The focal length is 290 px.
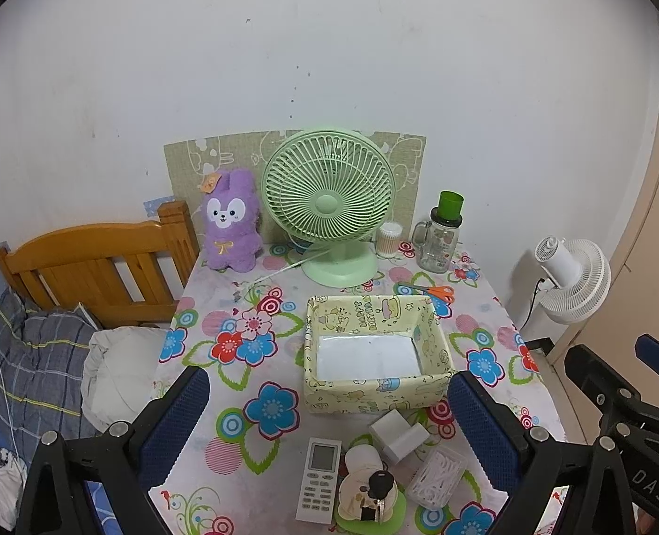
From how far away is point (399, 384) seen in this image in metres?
0.33

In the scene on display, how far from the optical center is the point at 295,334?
505mm

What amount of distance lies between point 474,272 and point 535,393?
0.34 m

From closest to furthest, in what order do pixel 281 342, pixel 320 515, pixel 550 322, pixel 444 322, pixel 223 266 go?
pixel 320 515
pixel 281 342
pixel 444 322
pixel 223 266
pixel 550 322

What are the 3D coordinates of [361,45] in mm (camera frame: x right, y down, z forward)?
(66, -454, 455)

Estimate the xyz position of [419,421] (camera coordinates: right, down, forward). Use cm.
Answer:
(13.7, 22.9, 37.2)

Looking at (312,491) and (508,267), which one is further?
(508,267)

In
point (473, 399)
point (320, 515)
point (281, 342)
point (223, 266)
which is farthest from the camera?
point (223, 266)

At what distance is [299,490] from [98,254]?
79.6cm

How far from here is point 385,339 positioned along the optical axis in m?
0.49

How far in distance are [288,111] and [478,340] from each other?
0.60 meters

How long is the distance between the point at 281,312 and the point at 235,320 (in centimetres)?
9.1

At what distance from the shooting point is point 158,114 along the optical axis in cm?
48.9

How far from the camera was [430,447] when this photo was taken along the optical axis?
1.107 ft

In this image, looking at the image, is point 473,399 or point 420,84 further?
point 420,84

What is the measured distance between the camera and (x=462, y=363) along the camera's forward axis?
45.2cm

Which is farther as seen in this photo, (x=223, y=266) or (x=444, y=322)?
(x=223, y=266)

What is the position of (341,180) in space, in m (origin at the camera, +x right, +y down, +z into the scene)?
(0.017, -0.128, 0.412)

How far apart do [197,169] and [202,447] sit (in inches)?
22.31

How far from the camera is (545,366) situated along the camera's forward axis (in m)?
1.19

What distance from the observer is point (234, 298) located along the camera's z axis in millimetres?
571

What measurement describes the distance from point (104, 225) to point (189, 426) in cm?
77.9

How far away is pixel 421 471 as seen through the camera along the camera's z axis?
29.9 centimetres
